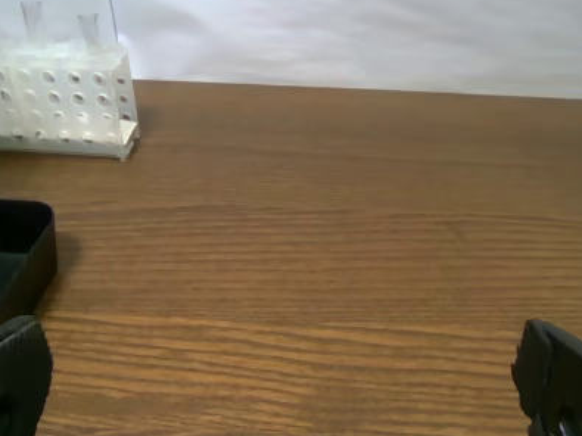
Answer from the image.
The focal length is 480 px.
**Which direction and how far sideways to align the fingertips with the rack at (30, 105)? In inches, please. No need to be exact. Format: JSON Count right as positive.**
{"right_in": -10}

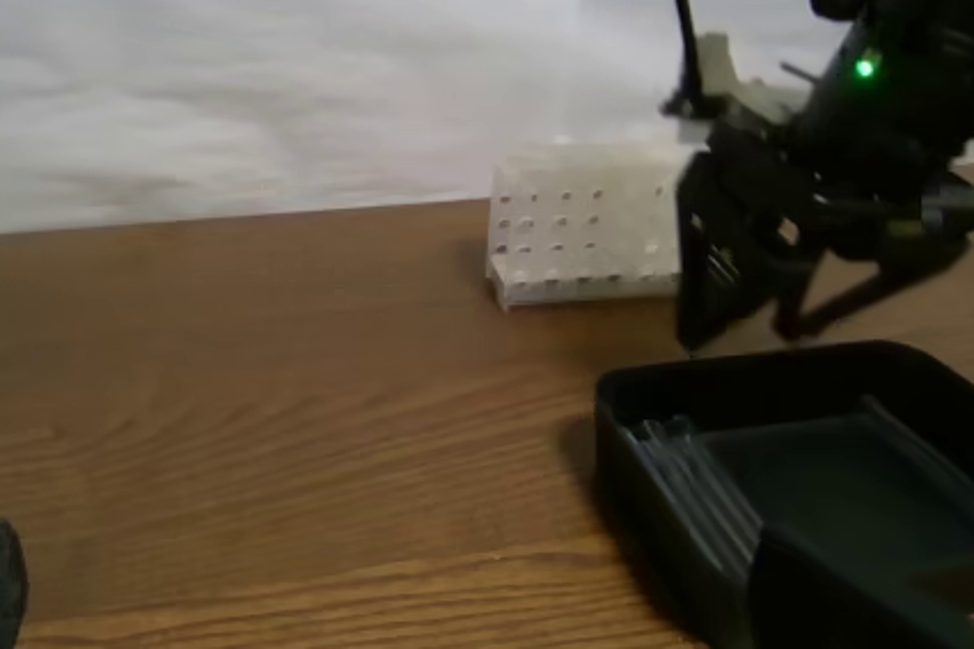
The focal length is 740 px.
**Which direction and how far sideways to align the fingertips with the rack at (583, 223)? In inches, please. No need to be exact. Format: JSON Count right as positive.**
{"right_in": 5}

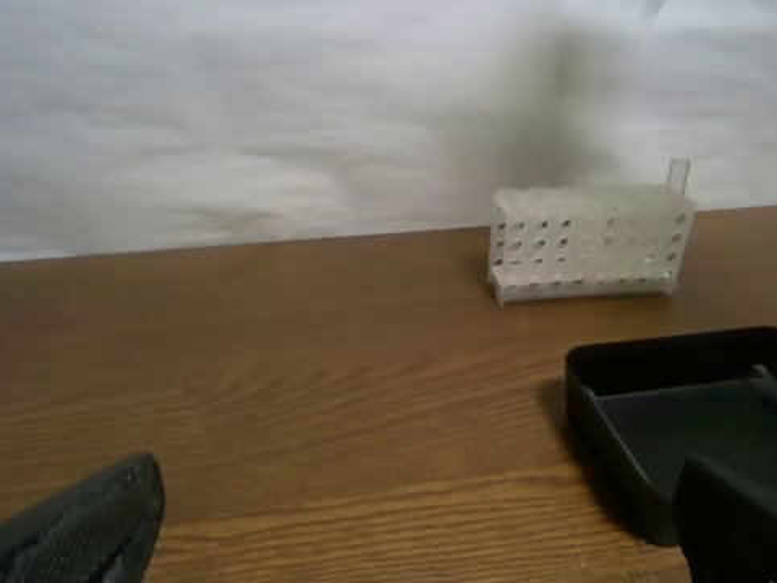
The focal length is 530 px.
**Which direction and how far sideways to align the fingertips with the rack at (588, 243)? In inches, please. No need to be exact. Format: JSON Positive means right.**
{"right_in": 6}

